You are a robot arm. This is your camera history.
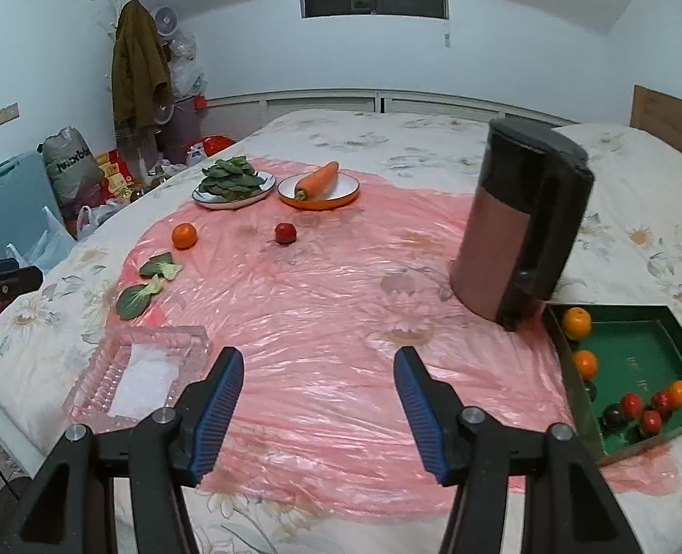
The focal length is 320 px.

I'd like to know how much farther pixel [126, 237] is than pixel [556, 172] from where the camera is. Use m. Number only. 0.309
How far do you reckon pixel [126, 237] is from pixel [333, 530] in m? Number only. 0.630
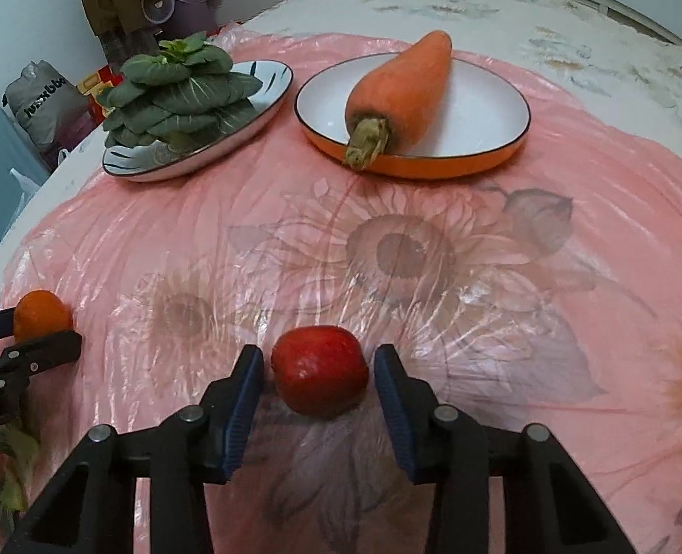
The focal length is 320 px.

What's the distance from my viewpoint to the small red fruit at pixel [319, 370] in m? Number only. 0.099
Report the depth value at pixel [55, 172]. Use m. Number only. 0.310
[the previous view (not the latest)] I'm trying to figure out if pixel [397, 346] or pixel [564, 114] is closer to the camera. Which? pixel [397, 346]
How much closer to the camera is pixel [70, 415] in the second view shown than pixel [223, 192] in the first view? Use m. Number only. 0.487
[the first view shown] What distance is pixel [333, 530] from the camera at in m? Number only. 0.179
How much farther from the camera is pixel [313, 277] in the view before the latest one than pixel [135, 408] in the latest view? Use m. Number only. 0.322
